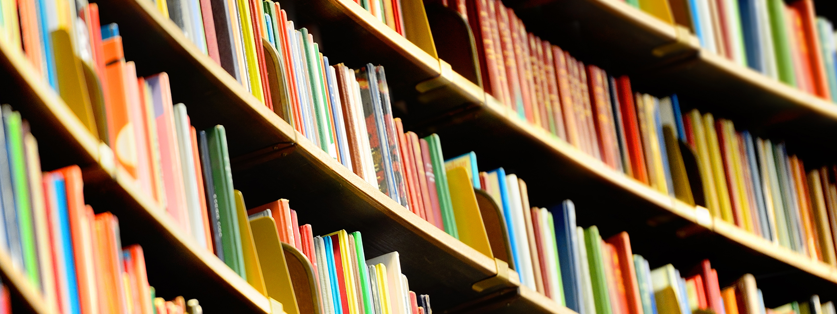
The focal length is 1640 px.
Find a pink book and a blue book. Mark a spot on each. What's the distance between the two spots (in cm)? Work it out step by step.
Pink book: at (169, 149), depth ≈ 277.8 cm
Blue book: at (378, 131), depth ≈ 329.3 cm
Difference in the image plane ≈ 34.5 cm
Depth difference = 329.3 − 277.8 = 51.5 cm
Total distance = √(difference in the image plane² + depth difference²) = √(34.5² + 51.5²) = 62.0 cm
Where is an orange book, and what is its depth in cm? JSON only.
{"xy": [119, 106], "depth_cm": 271.5}
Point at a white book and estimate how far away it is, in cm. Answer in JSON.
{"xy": [189, 173], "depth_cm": 281.0}
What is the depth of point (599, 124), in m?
3.99
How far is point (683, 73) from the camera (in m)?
4.27
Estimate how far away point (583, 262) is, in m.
3.73
